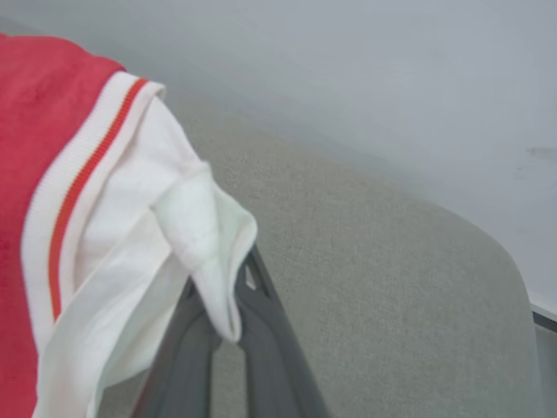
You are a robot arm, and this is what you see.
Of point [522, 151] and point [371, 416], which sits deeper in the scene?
Point [522, 151]
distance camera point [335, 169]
40.6cm
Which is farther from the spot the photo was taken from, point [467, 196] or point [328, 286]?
Point [467, 196]
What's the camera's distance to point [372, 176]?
42.9cm
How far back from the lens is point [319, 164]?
40.1cm
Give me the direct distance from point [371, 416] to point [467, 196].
46.0cm
